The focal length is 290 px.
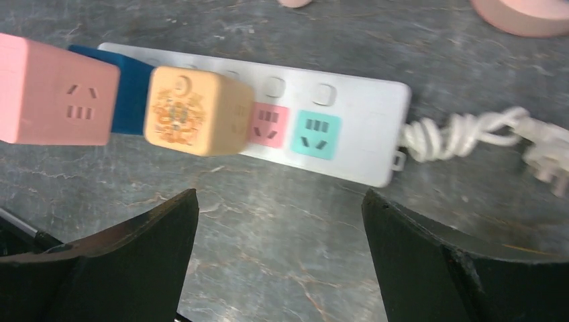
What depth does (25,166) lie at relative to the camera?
1.229 feet

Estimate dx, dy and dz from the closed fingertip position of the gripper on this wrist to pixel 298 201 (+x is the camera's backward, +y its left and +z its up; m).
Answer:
(-0.115, -0.016, -0.019)

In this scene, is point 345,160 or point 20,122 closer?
point 20,122

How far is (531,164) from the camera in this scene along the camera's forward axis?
207 mm

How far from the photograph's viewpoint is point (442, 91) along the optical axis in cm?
22.7

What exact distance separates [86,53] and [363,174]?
229 mm

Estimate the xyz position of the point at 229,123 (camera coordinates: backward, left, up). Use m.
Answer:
(-0.209, 0.038, 0.028)

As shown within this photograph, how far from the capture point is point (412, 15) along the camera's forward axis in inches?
9.13

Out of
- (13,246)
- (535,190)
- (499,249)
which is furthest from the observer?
(13,246)

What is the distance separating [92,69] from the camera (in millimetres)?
189

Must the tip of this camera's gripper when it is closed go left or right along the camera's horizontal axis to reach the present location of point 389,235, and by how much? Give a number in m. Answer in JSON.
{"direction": "right", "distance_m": 0.042}

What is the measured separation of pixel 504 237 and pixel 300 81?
7.72 inches

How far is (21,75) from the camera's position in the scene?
6.13 inches

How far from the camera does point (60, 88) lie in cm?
17.3

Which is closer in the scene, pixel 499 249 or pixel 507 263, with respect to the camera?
pixel 507 263

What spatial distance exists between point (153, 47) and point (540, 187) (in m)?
0.369

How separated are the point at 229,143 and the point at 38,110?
0.113m

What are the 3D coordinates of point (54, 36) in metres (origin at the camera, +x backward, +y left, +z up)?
(-0.352, 0.280, 0.154)

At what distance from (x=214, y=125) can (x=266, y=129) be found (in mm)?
57

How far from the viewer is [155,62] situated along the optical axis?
27.1cm

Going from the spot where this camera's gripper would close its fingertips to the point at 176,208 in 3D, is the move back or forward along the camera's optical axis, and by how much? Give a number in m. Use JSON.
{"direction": "back", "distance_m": 0.031}

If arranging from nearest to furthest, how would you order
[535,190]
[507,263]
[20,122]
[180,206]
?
[507,263] < [180,206] < [20,122] < [535,190]

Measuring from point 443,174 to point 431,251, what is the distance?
6.79 inches

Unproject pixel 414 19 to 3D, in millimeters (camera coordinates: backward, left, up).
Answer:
(-231, -106, 114)

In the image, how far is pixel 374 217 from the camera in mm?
128

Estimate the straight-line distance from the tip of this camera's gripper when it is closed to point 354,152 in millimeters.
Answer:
92

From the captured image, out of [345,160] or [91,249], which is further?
[345,160]
